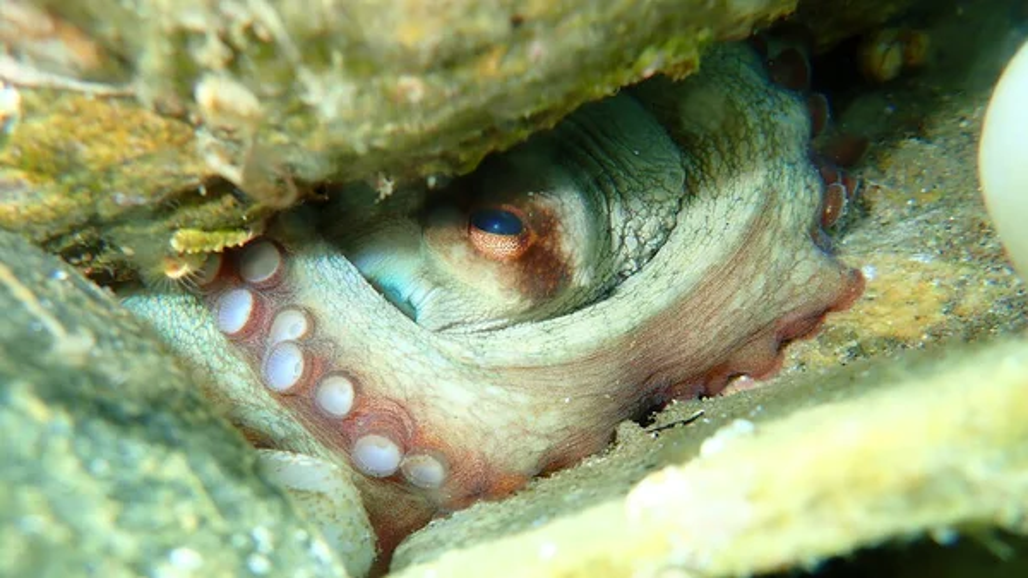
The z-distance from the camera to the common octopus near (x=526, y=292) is 22 centimeters.
